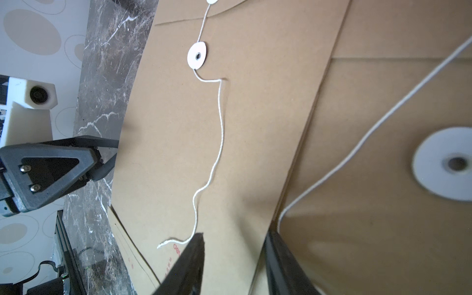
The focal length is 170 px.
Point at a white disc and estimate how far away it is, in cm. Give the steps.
Position in the image: (197, 52)
Endpoints: (194, 69), (198, 42)
Size in pixels = sqrt((198 - 194)^2 + (69 - 42)^2) = 27 px
Physical size ≈ 2.4 cm
Distance = focal length * physical size / size in pixels = 170 * 2.4 / 27 = 15.1 cm
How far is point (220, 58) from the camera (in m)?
0.137
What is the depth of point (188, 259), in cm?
7.3
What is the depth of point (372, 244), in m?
0.071
